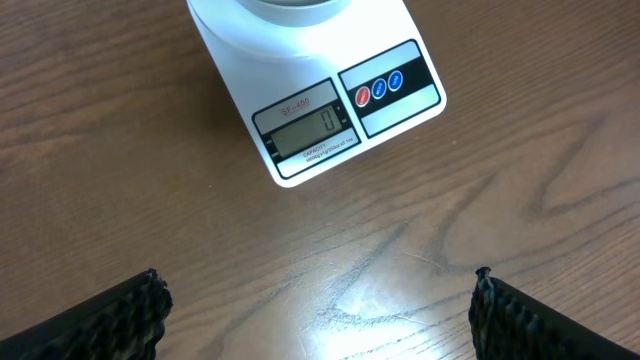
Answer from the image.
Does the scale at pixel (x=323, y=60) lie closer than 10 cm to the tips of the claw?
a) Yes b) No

b

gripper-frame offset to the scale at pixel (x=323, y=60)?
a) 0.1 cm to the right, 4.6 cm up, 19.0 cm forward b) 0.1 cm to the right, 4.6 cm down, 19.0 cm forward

a

